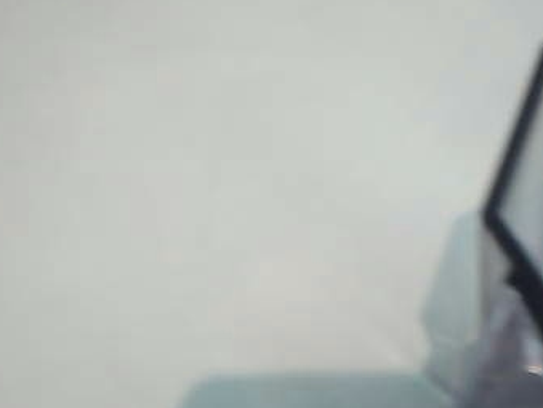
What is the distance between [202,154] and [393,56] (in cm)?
7.4

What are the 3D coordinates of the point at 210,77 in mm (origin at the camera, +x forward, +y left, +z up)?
(267, 22, 45)

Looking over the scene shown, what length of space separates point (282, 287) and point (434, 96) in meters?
0.083

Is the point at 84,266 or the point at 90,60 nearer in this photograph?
the point at 84,266

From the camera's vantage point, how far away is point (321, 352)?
0.201 meters

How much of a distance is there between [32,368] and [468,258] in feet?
0.434

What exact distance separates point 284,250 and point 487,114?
79mm

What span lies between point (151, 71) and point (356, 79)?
7.6cm

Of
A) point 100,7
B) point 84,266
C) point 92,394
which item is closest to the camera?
point 92,394

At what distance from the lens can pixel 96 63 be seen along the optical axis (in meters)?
0.282

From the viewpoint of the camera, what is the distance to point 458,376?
0.190m

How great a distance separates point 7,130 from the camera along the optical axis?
0.888ft

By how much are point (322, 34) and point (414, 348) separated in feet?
0.408

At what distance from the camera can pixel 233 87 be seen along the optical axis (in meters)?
0.262

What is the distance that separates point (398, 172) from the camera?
22.9 cm

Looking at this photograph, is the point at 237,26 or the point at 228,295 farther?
the point at 237,26

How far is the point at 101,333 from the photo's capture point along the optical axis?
0.217 m

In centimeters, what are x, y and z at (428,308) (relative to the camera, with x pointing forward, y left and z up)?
(20.3, -4.4, -2.9)

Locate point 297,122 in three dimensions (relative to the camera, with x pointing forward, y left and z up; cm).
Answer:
(24.8, -0.9, 2.7)

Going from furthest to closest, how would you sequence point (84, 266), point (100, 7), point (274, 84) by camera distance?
point (100, 7) → point (274, 84) → point (84, 266)

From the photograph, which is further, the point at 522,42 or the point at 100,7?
the point at 100,7

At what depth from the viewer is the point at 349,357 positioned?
19.9 centimetres

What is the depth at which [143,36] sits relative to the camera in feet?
0.934
